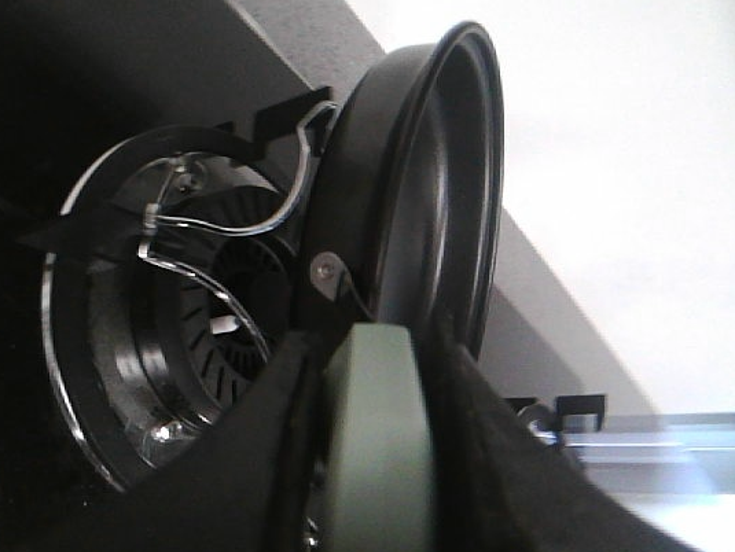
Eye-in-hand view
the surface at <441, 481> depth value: 9.5 cm
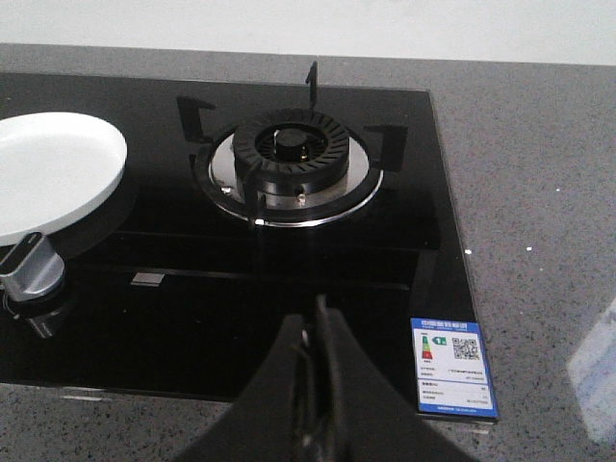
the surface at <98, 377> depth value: 30.1 cm
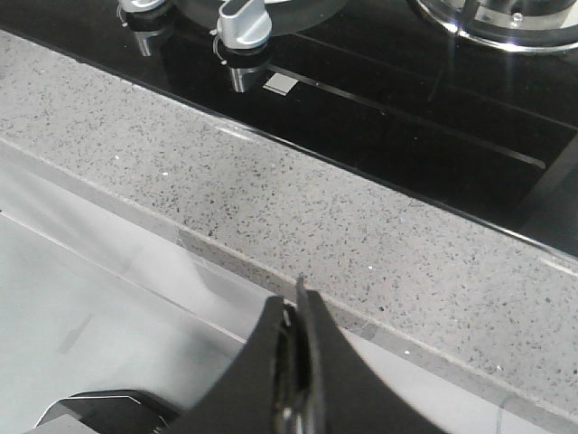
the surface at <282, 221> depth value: 28.0 cm
